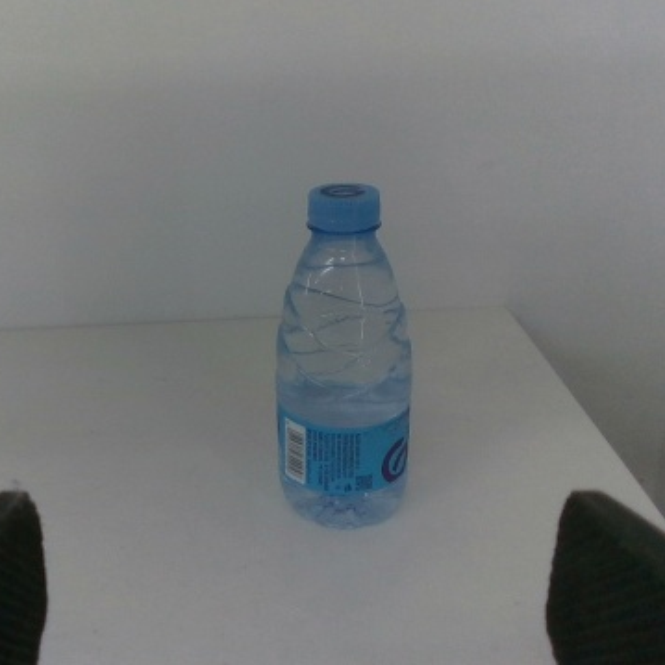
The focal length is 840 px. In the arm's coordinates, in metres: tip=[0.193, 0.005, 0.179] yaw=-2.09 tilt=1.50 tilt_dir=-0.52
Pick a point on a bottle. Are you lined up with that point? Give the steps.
Bottle: pixel (341, 375)
Going straight down, the gripper lands: below the image
Offset right in the image ≈ 0.033 m
Offset up in the image ≈ 0.250 m
Image right, in the arm's axes = (cos(yaw), sin(yaw)) = (cos(-2.09), sin(-2.09)) = (-0.496, -0.868)
Image up, in the arm's axes = (-sin(yaw), cos(yaw)) = (0.868, -0.496)
Move = offset right × image right + offset up × image up = 0.033 × (-0.496, -0.868) + 0.250 × (0.868, -0.496) = (0.201, -0.153) m
New position = tip + move = (0.193, 0.005) + (0.201, -0.153) = (0.394, -0.148) m
Length of the move = √(0.201² + (-0.153)²) = 0.253 m
Lined up (within 0.02 m)? 0.253 ≥ 0.02, so no
